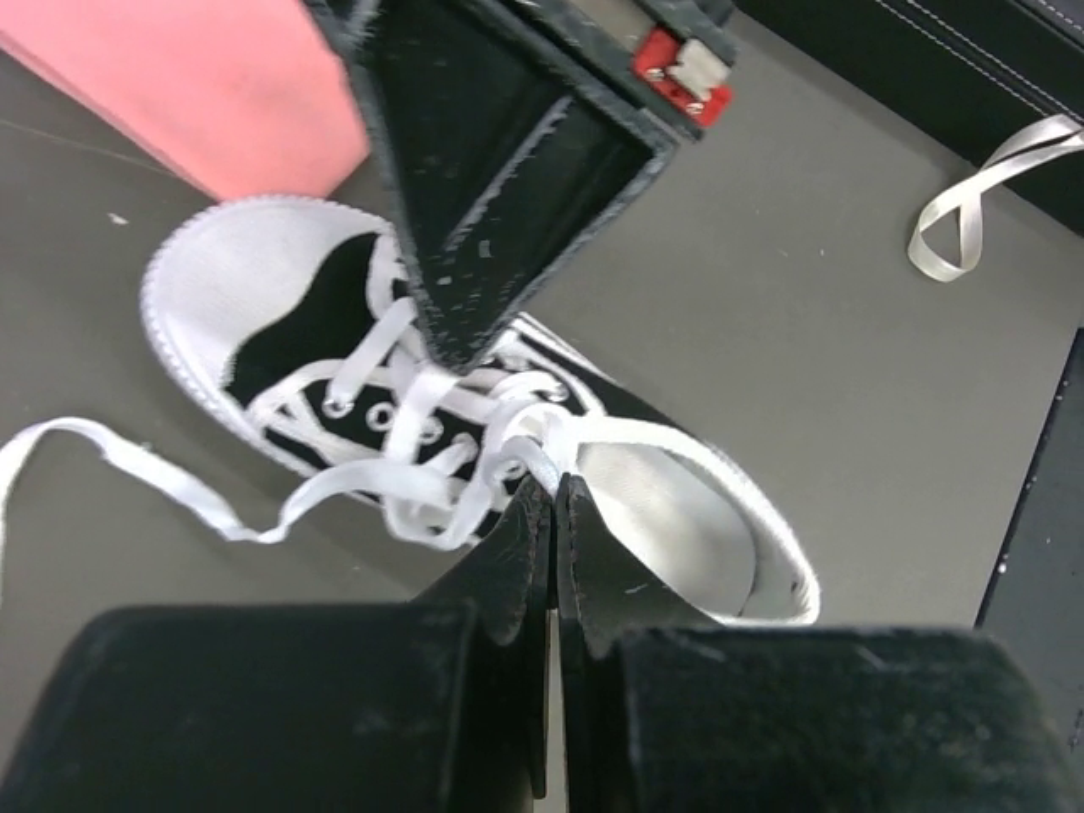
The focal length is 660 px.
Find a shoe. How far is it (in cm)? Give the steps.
Position in the image: (280, 309)
Opposite edges: (146, 326), (797, 541)
Span in the image = sqrt((797 - 146)^2 + (541 - 326)^2) = 686 px
Actual span: about 21.5 cm
Depth = focal length * actual span / span in the image = 660 * 21.5 / 686 = 20.7 cm
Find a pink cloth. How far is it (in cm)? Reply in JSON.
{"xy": [227, 88], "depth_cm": 25.1}
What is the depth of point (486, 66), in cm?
12.8
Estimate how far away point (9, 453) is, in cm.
21.9
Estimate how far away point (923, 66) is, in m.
0.33
